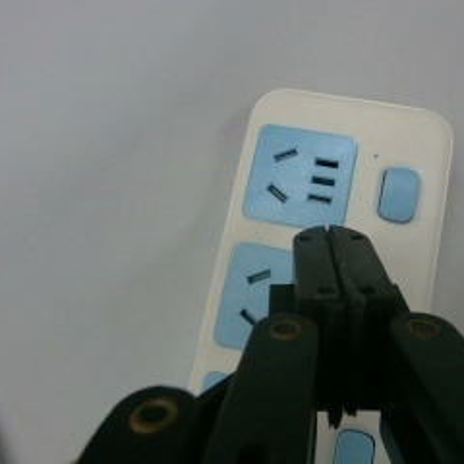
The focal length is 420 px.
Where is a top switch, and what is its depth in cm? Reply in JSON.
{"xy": [401, 180], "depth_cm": 13.9}
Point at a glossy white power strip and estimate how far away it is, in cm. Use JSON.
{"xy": [401, 134], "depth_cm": 14.3}
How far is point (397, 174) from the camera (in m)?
0.139
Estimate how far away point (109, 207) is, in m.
0.176
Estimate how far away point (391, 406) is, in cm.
7.4
